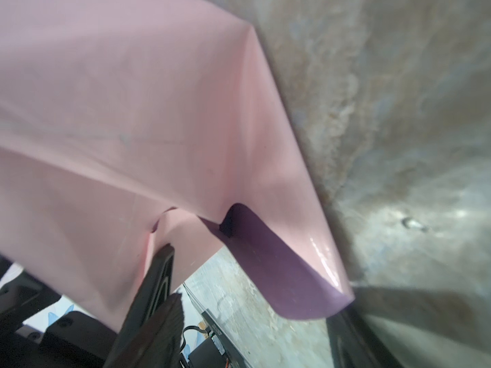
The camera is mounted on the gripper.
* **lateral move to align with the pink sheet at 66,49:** 5 centimeters to the left
